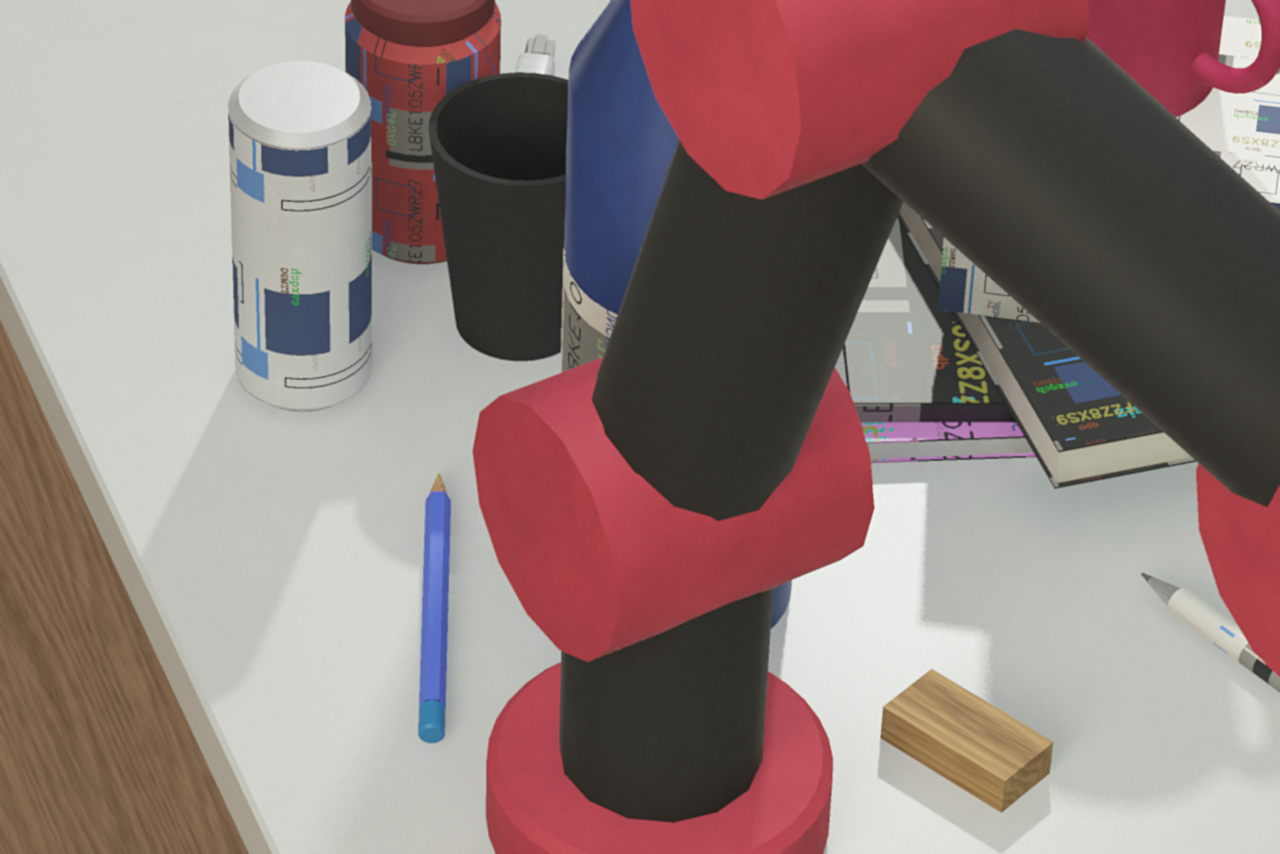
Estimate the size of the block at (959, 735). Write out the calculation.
Real span ≈ 6.0 cm
Endpoints: (895, 696), (1037, 783)
Span in pixels = √((1037 − 895)² + (783 − 696)²) = 167 px
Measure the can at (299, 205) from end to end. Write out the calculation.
Real span ≈ 13.9 cm
Endpoints: (298, 61), (302, 411)
Span in pixels = √((302 − 298)² + (411 − 61)²) = 350 px
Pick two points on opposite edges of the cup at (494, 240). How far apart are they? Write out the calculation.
Real span ≈ 11.0 cm
Endpoints: (492, 356), (499, 74)
Span in pixels = √((499 − 492)² + (356 − 74)²) = 282 px
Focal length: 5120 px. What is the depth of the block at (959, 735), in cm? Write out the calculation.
Depth = focal length × real span ÷ span in pixels = 5120 × 6.0 ÷ 167 = 184.0 cm
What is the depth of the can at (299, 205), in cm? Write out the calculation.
Depth = focal length × real span ÷ span in pixels = 5120 × 13.9 ÷ 350 = 203.3 cm
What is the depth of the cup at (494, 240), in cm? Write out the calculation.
Depth = focal length × real span ÷ span in pixels = 5120 × 11.0 ÷ 282 = 199.7 cm
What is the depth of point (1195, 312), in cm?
147.4
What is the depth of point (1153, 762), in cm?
183.6
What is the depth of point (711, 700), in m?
1.724
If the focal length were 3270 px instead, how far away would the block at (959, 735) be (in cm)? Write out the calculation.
Depth = focal length × real span ÷ span in pixels = 3270 × 6.0 ÷ 167 = 117.5 cm
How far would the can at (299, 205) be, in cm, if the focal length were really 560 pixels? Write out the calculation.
Depth = focal length × real span ÷ span in pixels = 560 × 13.9 ÷ 350 = 22.2 cm
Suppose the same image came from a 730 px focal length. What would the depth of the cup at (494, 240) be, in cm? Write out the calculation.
Depth = focal length × real span ÷ span in pixels = 730 × 11.0 ÷ 282 = 28.5 cm
